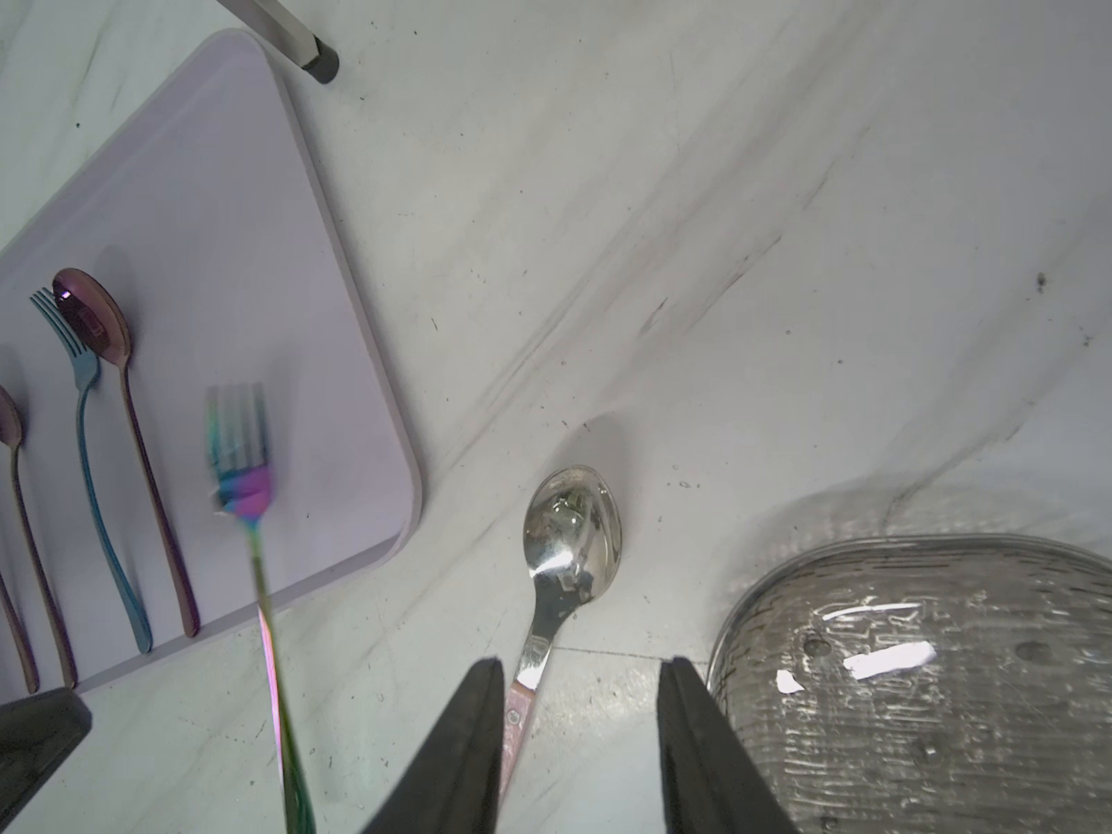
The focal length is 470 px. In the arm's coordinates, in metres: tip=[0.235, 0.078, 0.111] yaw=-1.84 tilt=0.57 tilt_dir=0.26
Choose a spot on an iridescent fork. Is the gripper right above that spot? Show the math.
Iridescent fork: pixel (235, 406)
Going straight down, the gripper lands at: (661, 559)
Gap right in the picture ≈ -0.229 m
Gap up in the picture ≈ 0.057 m
Picture right, in the arm's axes = (cos(yaw), sin(yaw)) = (cos(-1.84), sin(-1.84)) = (-0.266, -0.964)
Picture up, in the arm's axes = (-sin(yaw), cos(yaw)) = (0.964, -0.266)
Move = gap right × picture right + gap up × picture up = -0.229 × (-0.266, -0.964) + 0.057 × (0.964, -0.266) = (0.116, 0.206) m
New position = tip + move = (0.235, 0.078) + (0.116, 0.206) = (0.351, 0.284) m
Distance to move = √(0.116² + 0.206²) = 0.236 m
Lined up (within 0.02 m)? 0.236 ≥ 0.02, so no
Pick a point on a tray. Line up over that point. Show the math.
Tray: pixel (190, 215)
Going straight down, the gripper lands at: (661, 559)
Gap right in the picture ≈ -0.265 m
Gap up in the picture ≈ 0.157 m
Picture right, in the arm's axes = (cos(yaw), sin(yaw)) = (cos(-1.84), sin(-1.84)) = (-0.266, -0.964)
Picture up, in the arm's axes = (-sin(yaw), cos(yaw)) = (0.964, -0.266)
Move = gap right × picture right + gap up × picture up = -0.265 × (-0.266, -0.964) + 0.157 × (0.964, -0.266) = (0.222, 0.214) m
New position = tip + move = (0.235, 0.078) + (0.222, 0.214) = (0.457, 0.292) m
Distance to move = √(0.222² + 0.214²) = 0.308 m
Lined up to begin with (within 0.02 m)? 0.308 ≥ 0.02, so no
